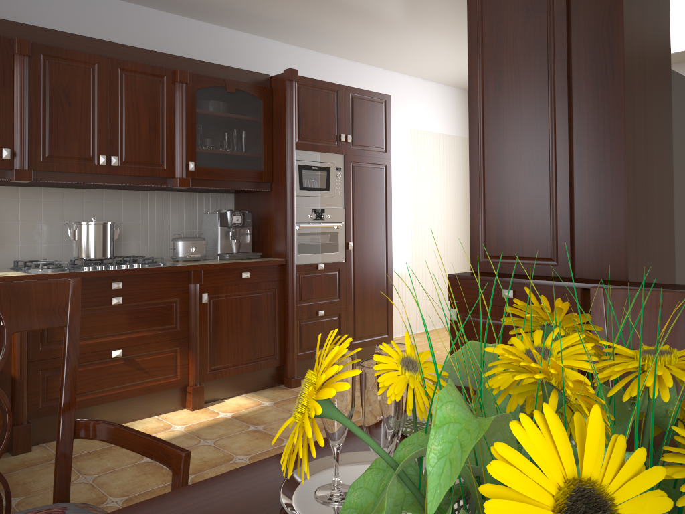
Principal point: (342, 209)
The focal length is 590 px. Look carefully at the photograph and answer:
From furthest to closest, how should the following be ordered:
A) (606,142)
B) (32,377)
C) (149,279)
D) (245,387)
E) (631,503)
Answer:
(245,387) → (149,279) → (32,377) → (606,142) → (631,503)

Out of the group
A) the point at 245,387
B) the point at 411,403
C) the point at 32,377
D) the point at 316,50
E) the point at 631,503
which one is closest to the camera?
the point at 631,503

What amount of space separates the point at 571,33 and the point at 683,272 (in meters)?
1.27

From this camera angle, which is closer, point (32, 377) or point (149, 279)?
point (32, 377)

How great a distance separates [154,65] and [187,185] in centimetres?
70

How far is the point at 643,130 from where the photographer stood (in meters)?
2.51

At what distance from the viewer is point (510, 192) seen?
2714 mm

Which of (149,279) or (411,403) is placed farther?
(149,279)

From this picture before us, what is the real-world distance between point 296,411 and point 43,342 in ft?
9.47

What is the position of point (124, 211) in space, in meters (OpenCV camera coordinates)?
(-1.36, 0.01, 3.69)

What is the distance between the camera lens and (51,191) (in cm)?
339

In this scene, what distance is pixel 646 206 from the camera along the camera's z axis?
2.51 metres

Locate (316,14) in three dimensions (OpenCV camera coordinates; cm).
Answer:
(-17, -131, 397)

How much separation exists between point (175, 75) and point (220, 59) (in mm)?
822

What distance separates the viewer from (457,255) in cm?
612

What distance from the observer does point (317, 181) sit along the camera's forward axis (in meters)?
4.05

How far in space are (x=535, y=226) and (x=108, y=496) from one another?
2.06 meters

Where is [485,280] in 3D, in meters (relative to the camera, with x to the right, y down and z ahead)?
(0.63, 0.31, 2.60)

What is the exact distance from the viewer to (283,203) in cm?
383

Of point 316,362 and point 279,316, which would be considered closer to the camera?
point 316,362

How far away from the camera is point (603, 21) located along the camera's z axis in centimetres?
244

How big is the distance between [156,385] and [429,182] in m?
3.45

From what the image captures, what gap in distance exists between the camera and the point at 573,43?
2529 mm
